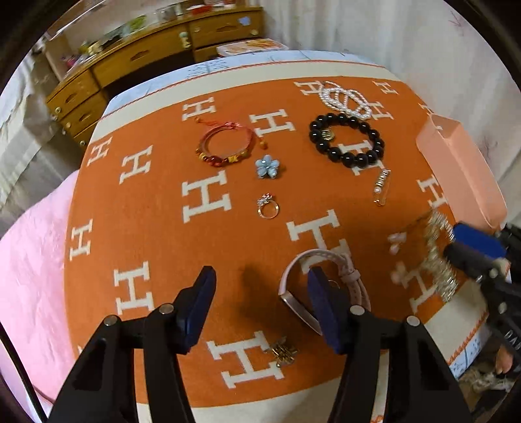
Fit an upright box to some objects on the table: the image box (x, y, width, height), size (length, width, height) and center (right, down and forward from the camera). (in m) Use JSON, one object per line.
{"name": "blue flower hair clip", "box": [255, 155, 25, 24], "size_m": [0.020, 0.017, 0.018], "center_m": [0.006, -0.038, 0.181]}

